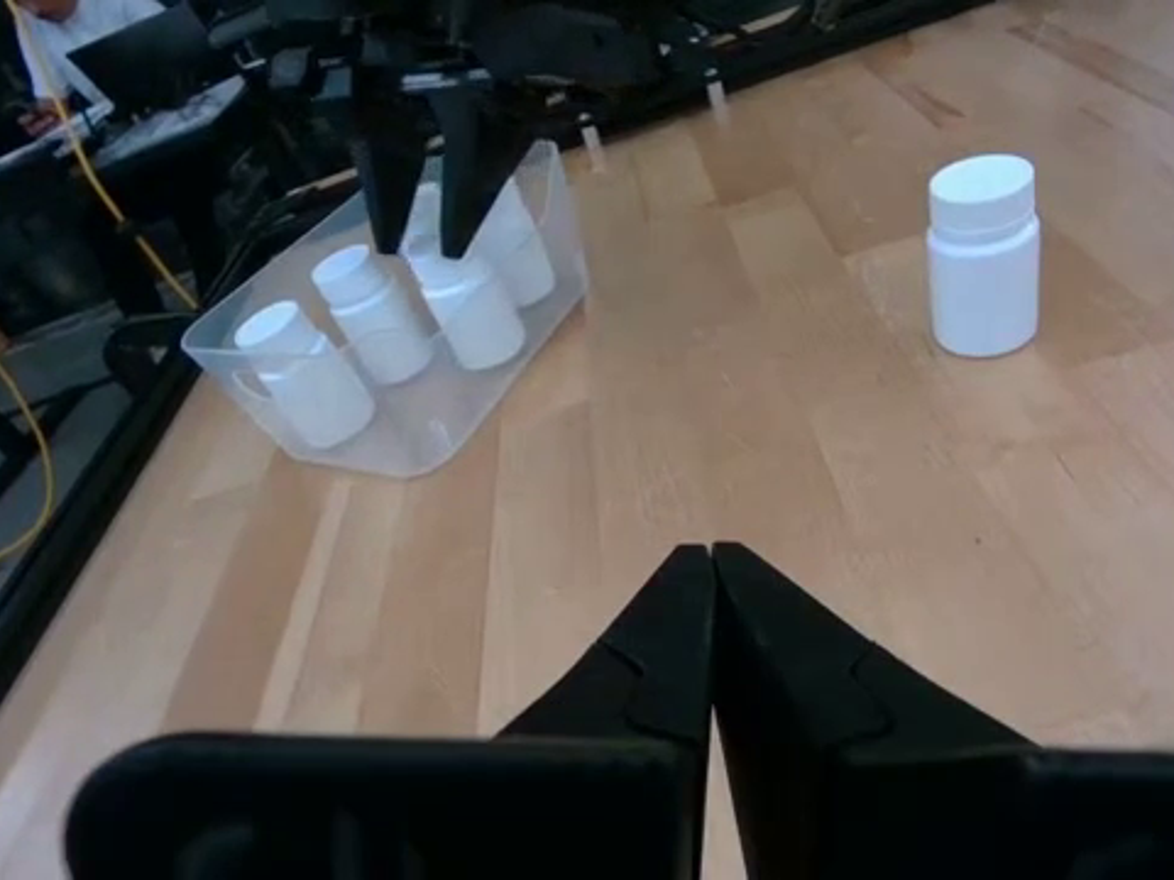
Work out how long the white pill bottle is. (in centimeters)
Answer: 7.6 centimetres
